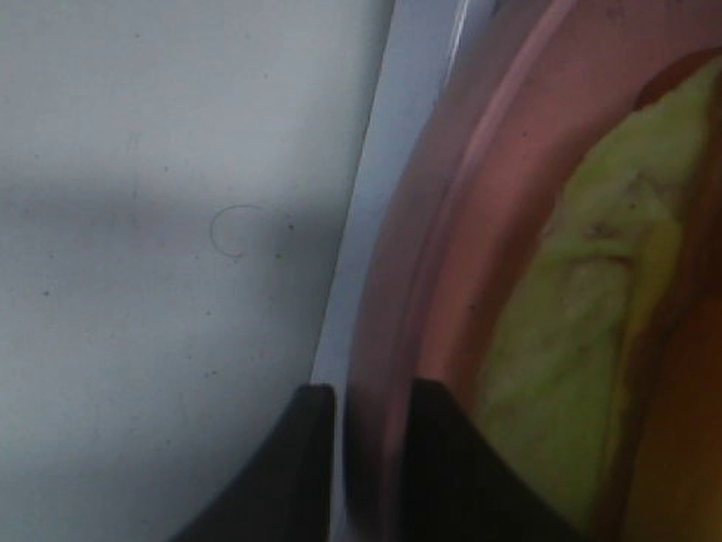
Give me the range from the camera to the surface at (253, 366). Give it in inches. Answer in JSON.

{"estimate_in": 7.8}

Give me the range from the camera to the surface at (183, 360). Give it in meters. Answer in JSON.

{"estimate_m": 0.188}

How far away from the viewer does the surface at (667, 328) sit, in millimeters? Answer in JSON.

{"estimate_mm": 137}

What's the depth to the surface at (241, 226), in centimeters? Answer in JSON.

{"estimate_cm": 18.6}

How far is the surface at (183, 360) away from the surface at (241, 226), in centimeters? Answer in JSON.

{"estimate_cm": 3.7}

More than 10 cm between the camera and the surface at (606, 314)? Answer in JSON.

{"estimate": true}

